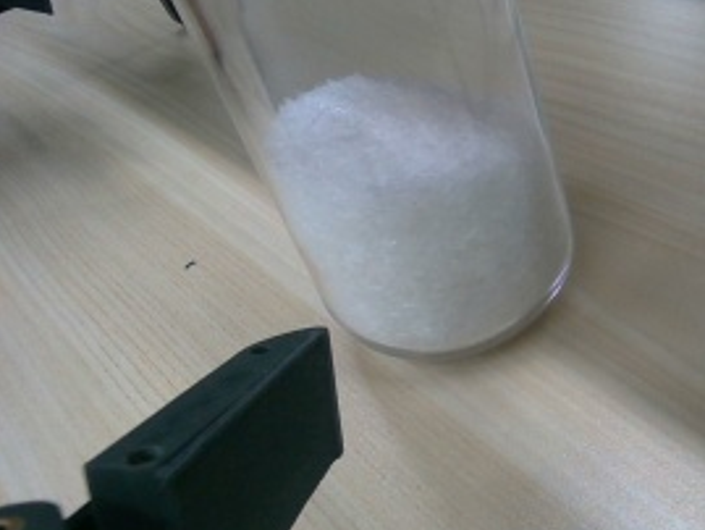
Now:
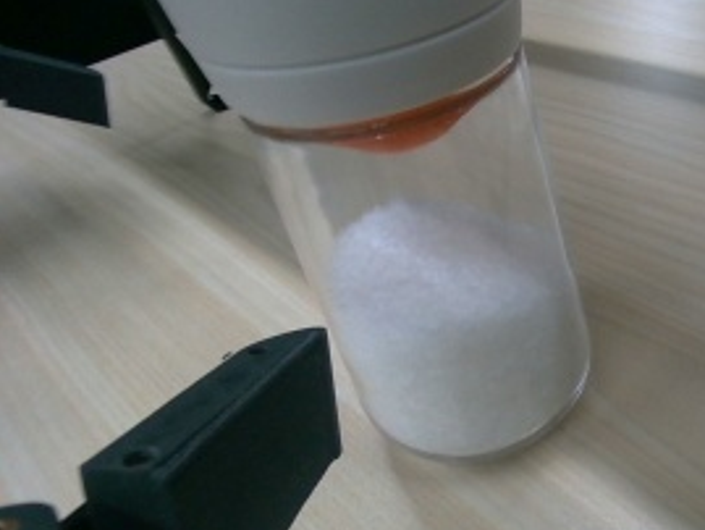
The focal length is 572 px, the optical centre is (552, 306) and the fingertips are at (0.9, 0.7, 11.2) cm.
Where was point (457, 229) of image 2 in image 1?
[416, 93]
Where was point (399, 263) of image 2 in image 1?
[347, 122]
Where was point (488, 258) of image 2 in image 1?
[450, 119]
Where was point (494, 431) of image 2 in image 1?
[462, 321]
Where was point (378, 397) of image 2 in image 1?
[332, 280]
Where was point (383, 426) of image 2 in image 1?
[341, 317]
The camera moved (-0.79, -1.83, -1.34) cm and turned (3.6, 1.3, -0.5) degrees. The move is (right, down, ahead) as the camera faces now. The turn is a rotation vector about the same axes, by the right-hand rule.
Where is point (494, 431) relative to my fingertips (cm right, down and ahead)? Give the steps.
In image 1: (462, 321)
Lens distortion: small
Without the rotation = (462, 321) rotated by (-3.6, -1.3, 0.5) degrees = (448, 356)
Shift in y = 356 - 431 = -75 px
Pixels from centre = 356 - 306 = 50 px
Depth = (focal length × move down - pixels from centre × move ahead) / shift = (572 × (-1.83) - 50 × (-1.34)) / (-75) = (-1046.76 - (-67)) / (-75) = -979.76 / (-75) = 13.1 cm
Right of the camera = (x - centre x) × depth / focal length = (494 - 552) × 13.1 / 572 = -1.3 cm
Down from the camera = (y - centre y) × depth / focal length = (431 - 306) × 13.1 / 572 = 2.9 cm
From the fingertips = (right, down, depth) - fingertips = (-1.3, 2.9, 13.1) - (0.9, 0.7, 11.2) = (-2.2, 2.2, 1.9) cm
Is that point where the fingertips would close? no
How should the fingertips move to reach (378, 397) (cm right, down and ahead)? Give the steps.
In image 1: (332, 280)
Lens distortion: small
Without the rotation = (332, 280) rotated by (-3.6, -1.3, 0.5) degrees = (317, 314)
Shift in y = 314 - 397 = -83 px
Pixels from centre = 314 - 306 = 8 px
Depth = (focal length × move down - pixels from centre × move ahead) / shift = (572 × (-1.83) - 8 × (-1.34)) / (-83) = (-1046.76 - (-10.72)) / (-83) = -1036.04 / (-83) = 12.5 cm
Right of the camera = (x - centre x) × depth / focal length = (378 - 552) × 12.5 / 572 = -3.8 cm
Down from the camera = (y - centre y) × depth / focal length = (397 - 306) × 12.5 / 572 = 2.0 cm
From the fingertips = (right, down, depth) - fingertips = (-3.8, 2.0, 12.5) - (0.9, 0.7, 11.2) = (-4.7, 1.3, 1.3) cm
Is that point where the fingertips would close? maybe
